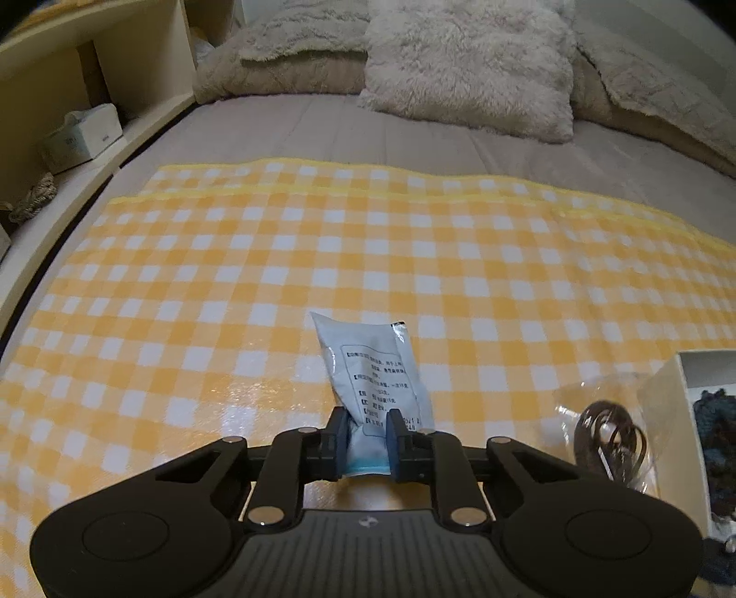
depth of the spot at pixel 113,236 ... 27 cm.
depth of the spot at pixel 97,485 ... 15 cm.
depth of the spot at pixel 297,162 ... 35 cm.
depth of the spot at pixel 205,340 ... 22 cm.
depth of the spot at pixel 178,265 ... 26 cm.
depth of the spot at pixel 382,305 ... 25 cm.
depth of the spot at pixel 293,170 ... 34 cm.
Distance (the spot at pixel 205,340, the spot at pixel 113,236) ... 20 cm.
